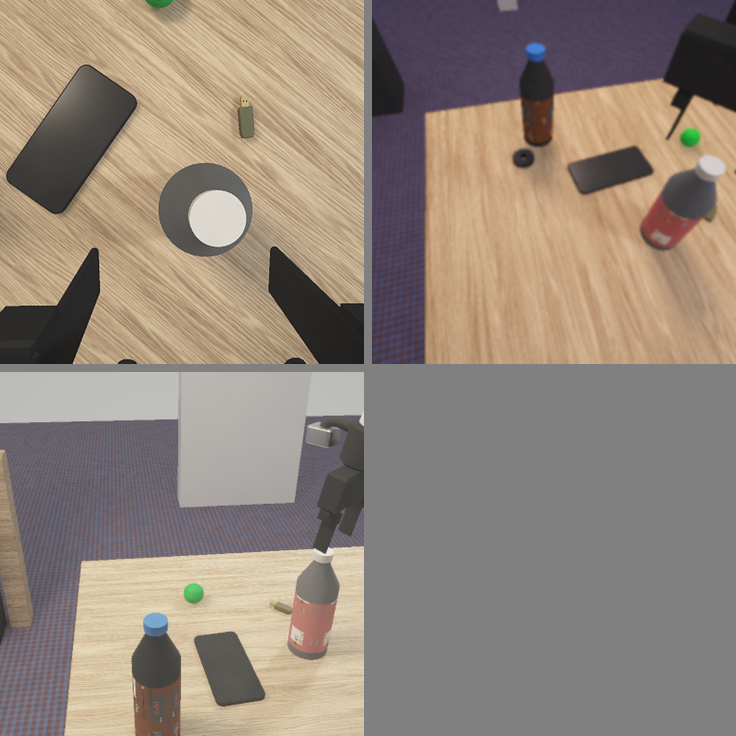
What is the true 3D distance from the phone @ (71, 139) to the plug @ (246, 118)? 19.4 cm
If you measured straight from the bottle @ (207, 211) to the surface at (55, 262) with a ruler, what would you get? 25.5 cm
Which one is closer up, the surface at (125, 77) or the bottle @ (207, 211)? The bottle @ (207, 211)
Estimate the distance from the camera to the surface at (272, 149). 36.5 cm
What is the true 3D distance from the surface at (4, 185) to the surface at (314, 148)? 35.5 cm
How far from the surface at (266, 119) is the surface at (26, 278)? 32.7 cm
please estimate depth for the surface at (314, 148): 36.7 cm
